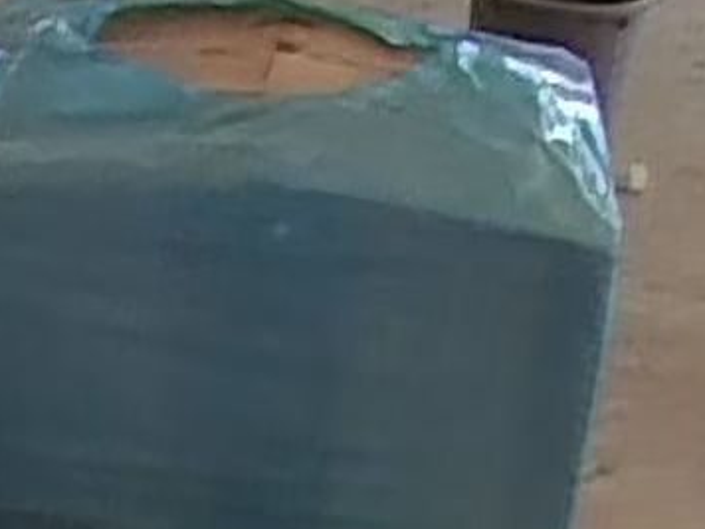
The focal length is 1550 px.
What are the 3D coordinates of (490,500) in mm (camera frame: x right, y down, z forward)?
(87, 149, 978)

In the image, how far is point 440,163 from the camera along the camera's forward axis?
87.5 cm

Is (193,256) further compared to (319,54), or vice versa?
(319,54)

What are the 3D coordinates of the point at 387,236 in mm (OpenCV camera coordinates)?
(19, -15, 867)

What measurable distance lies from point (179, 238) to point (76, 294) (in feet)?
0.229

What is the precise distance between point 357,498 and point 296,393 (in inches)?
3.99

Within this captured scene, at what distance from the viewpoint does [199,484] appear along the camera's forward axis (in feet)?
3.121

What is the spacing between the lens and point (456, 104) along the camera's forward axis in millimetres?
917

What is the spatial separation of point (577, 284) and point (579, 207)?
0.043 metres

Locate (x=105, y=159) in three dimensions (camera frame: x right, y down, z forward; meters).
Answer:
(-0.140, -0.060, 0.879)

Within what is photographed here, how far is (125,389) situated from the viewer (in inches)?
35.43

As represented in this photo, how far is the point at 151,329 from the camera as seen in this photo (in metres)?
0.889

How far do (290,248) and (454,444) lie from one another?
0.545 feet

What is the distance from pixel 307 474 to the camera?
0.950m

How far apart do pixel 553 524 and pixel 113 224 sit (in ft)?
1.154

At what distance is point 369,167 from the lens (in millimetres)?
872

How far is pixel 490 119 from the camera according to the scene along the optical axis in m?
0.928

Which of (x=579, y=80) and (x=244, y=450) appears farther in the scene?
(x=579, y=80)

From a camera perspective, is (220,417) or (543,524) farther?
(543,524)

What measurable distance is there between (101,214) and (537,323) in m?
0.255

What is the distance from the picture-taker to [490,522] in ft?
3.247
